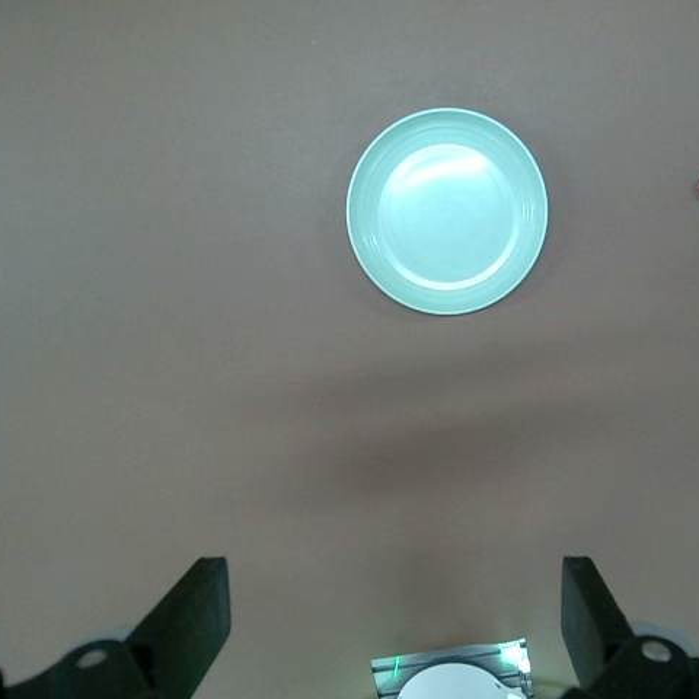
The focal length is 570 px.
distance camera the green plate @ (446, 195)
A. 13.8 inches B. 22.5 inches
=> B
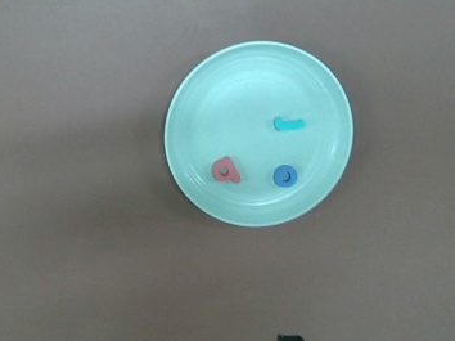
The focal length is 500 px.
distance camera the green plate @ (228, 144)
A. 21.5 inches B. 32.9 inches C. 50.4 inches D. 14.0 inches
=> A
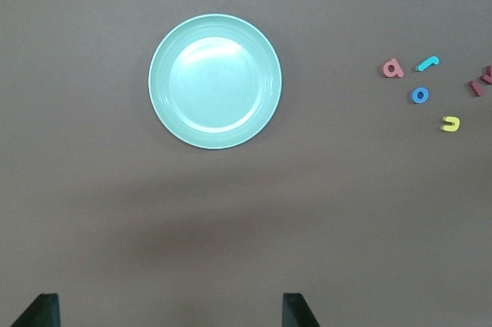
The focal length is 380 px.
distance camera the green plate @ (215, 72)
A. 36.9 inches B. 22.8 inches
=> B
